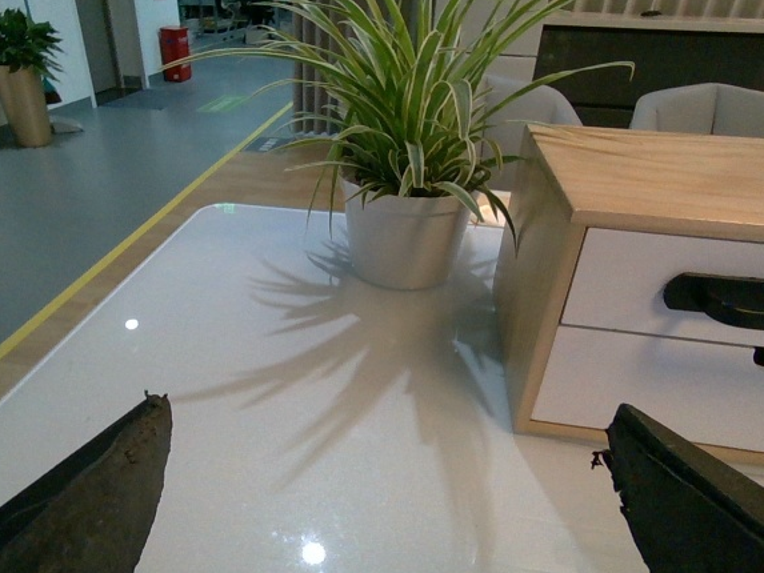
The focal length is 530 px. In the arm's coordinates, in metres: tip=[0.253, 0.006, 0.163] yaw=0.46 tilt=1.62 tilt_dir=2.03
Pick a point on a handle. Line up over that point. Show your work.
Handle: at (730, 299)
Going straight down, the gripper lands: below the image
Offset right in the image ≈ 0.258 m
Offset up in the image ≈ 0.234 m
Image right, in the arm's axes = (cos(yaw), sin(yaw)) = (cos(0.46), sin(0.46)) = (0.896, 0.444)
Image up, in the arm's axes = (-sin(yaw), cos(yaw)) = (-0.444, 0.896)
Move = offset right * image right + offset up * image up = 0.258 * (0.896, 0.444) + 0.234 * (-0.444, 0.896) = (0.127, 0.324) m
Target = tip + move = (0.253, 0.006) + (0.127, 0.324) = (0.380, 0.330) m
Distance to move = sqrt(0.127^2 + 0.324^2) = 0.348 m
Lined up before moving (within 0.02 m)? 0.348 >= 0.02, so no
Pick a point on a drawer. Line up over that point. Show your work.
Drawer: at (623, 272)
Going straight down, the gripper lands: below the image
Offset right in the image ≈ 0.197 m
Offset up in the image ≈ 0.263 m
Image right, in the arm's axes = (cos(yaw), sin(yaw)) = (cos(0.46), sin(0.46)) = (0.896, 0.444)
Image up, in the arm's axes = (-sin(yaw), cos(yaw)) = (-0.444, 0.896)
Move = offset right * image right + offset up * image up = 0.197 * (0.896, 0.444) + 0.263 * (-0.444, 0.896) = (0.060, 0.323) m
Target = tip + move = (0.253, 0.006) + (0.060, 0.323) = (0.313, 0.329) m
Distance to move = sqrt(0.060^2 + 0.323^2) = 0.329 m
Lined up before moving (within 0.02 m)? 0.329 >= 0.02, so no
